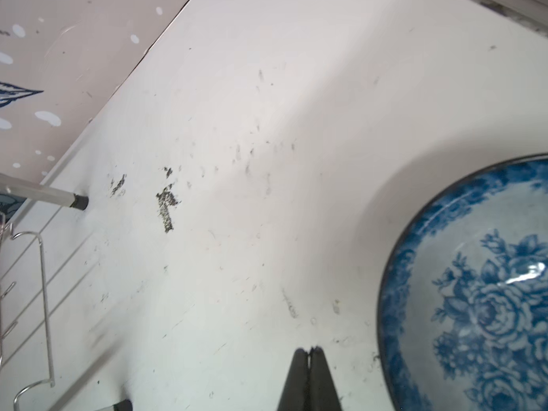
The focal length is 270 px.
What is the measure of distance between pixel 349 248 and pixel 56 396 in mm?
316

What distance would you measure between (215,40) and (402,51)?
213 mm

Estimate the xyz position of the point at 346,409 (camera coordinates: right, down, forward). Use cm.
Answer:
(4.2, 10.8, 14.5)

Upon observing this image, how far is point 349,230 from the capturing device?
0.171m

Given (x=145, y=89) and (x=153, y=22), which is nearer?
(x=145, y=89)

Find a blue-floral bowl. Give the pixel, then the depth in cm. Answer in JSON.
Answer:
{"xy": [547, 303], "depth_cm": 10.4}

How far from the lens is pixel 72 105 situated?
0.432m

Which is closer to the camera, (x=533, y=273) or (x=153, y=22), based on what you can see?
(x=533, y=273)

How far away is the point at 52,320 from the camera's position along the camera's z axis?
12.78 inches

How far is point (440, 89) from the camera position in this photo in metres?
0.163

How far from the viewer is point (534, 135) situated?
0.421 ft

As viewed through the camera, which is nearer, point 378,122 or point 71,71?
point 378,122

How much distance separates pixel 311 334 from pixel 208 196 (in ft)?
0.471

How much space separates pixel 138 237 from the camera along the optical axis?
28.5cm

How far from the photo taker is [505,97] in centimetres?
14.1

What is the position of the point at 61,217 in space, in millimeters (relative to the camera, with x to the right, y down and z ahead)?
(-267, 15, 379)

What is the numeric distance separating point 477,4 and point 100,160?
0.414 metres

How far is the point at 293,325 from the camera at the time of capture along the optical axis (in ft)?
0.574
